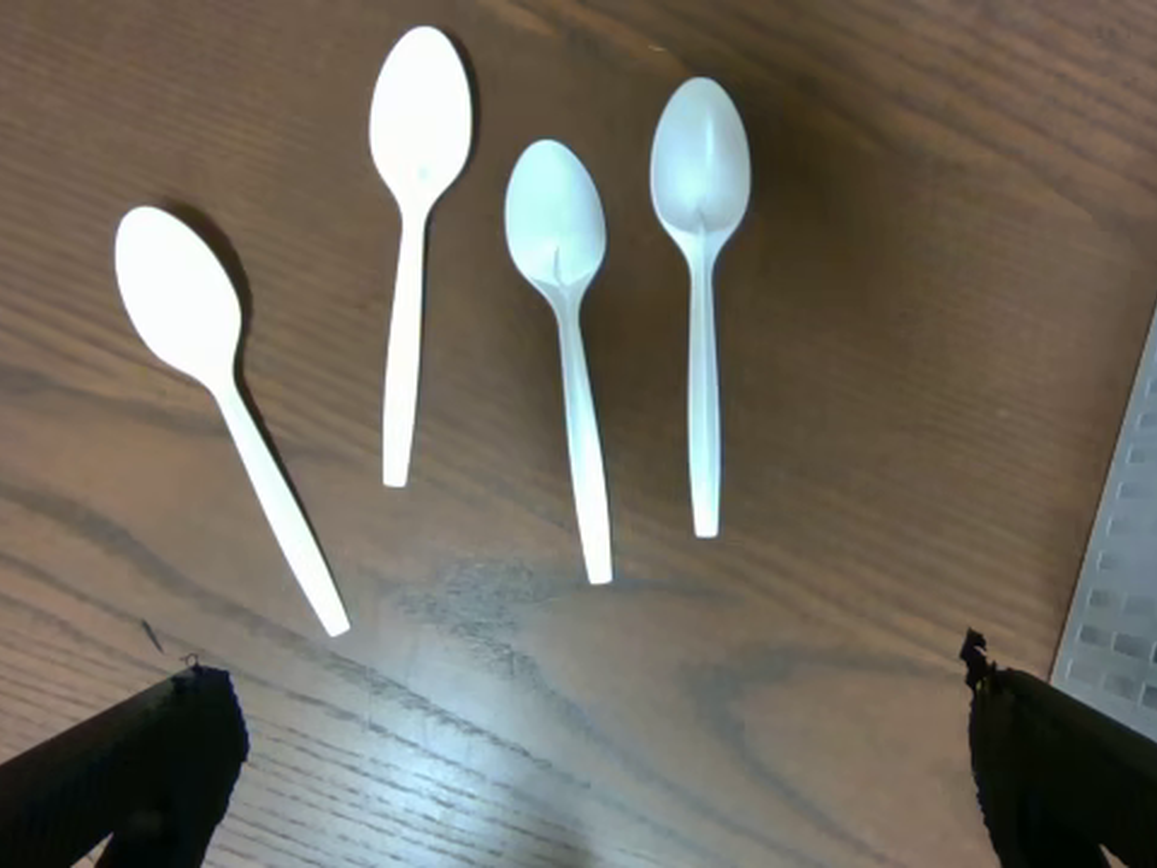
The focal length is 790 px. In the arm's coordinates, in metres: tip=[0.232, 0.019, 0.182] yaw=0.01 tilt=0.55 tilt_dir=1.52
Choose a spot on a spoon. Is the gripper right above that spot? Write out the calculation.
Spoon: pixel (700, 157)
Where the gripper would land: (573, 576)
Error right in the picture ~ 0.045 m
Error up in the picture ~ 0.156 m
Picture right, in the arm's axes = (cos(yaw), sin(yaw)) = (cos(0.01), sin(0.01)) = (1.000, 0.010)
Picture up, in the arm's axes = (-sin(yaw), cos(yaw)) = (-0.010, 1.000)
Move = error right * picture right + error up * picture up = 0.045 * (1.000, 0.010) + 0.156 * (-0.010, 1.000) = (0.043, 0.156) m
New position = tip + move = (0.232, 0.019) + (0.043, 0.156) = (0.275, 0.175) m
Length of the move = sqrt(0.043**2 + 0.156**2) = 0.162 m
Lined up (within 0.02 m)? 0.162 >= 0.02, so no
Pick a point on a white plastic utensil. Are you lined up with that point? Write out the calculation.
White plastic utensil: pixel (423, 104)
Where the gripper would land: (573, 576)
Error right in the picture ~ -0.059 m
Error up in the picture ~ 0.175 m
Picture right, in the arm's axes = (cos(yaw), sin(yaw)) = (cos(0.01), sin(0.01)) = (1.000, 0.010)
Picture up, in the arm's axes = (-sin(yaw), cos(yaw)) = (-0.010, 1.000)
Move = error right * picture right + error up * picture up = -0.059 * (1.000, 0.010) + 0.175 * (-0.010, 1.000) = (-0.061, 0.174) m
New position = tip + move = (0.232, 0.019) + (-0.061, 0.174) = (0.171, 0.193) m
Length of the move = sqrt((-0.061)**2 + 0.174**2) = 0.184 m
Lined up (within 0.02 m)? 0.184 >= 0.02, so no
